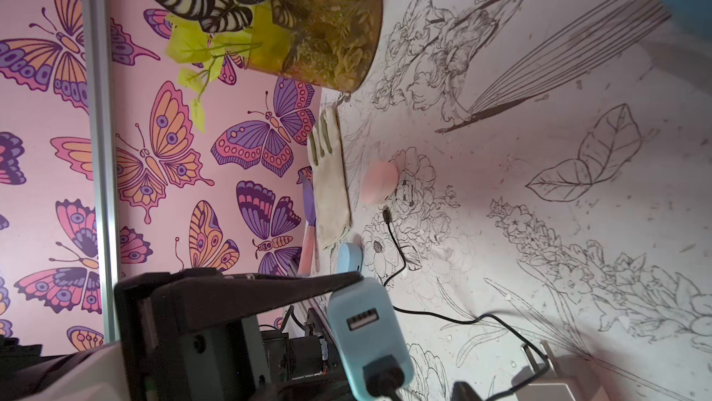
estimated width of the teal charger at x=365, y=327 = 2.5 cm
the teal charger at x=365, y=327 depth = 10.9 cm
